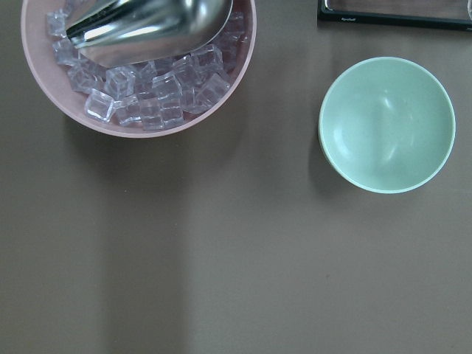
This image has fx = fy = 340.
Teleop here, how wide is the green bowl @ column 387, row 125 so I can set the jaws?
about 134 millimeters
